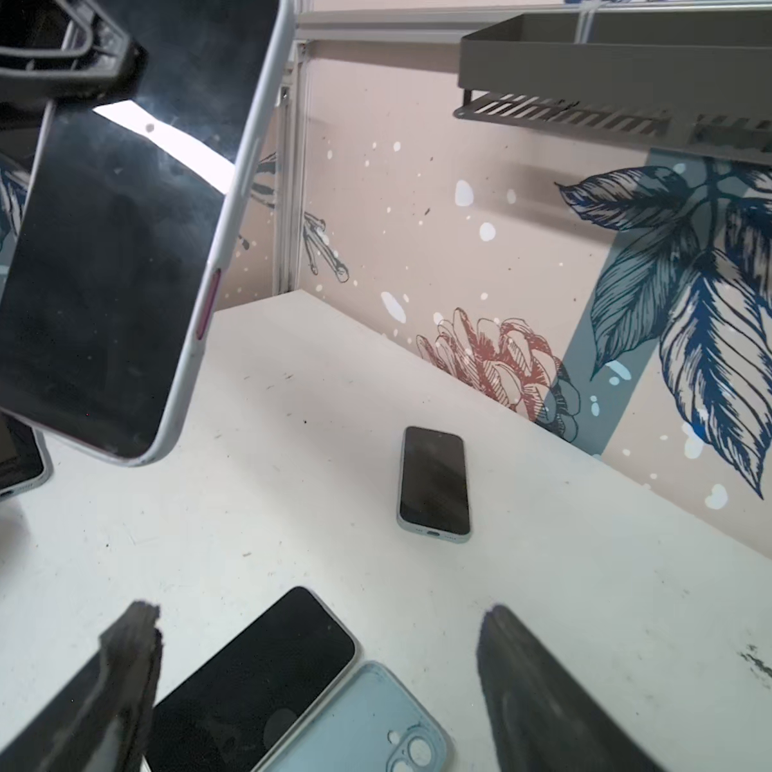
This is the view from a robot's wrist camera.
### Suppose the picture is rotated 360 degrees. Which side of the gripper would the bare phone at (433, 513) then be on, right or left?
right

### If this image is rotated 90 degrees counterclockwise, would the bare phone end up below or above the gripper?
above

